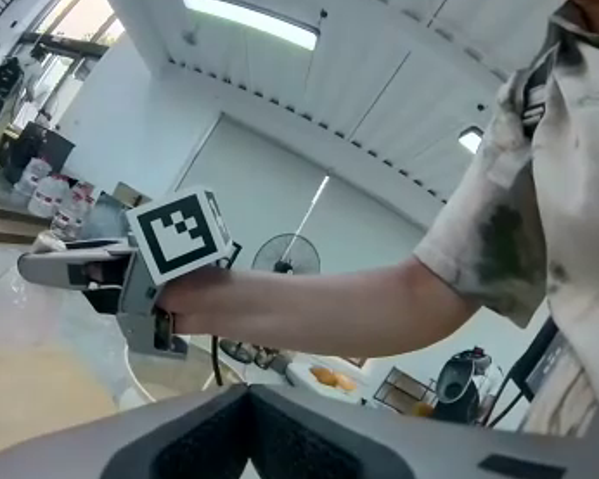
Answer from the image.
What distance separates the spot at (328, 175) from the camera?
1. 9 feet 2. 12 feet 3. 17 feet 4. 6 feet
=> 2
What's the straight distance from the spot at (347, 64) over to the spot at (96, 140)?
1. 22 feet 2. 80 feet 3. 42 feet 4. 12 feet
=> 4
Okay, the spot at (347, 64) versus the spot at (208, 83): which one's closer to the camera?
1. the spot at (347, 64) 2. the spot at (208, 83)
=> 1
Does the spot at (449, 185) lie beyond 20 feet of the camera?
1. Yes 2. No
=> 2
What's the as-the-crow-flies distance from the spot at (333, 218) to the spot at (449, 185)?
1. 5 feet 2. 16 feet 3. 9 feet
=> 1
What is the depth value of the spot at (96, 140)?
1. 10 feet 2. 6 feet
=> 1
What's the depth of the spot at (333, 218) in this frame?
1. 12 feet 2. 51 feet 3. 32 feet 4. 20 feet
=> 1
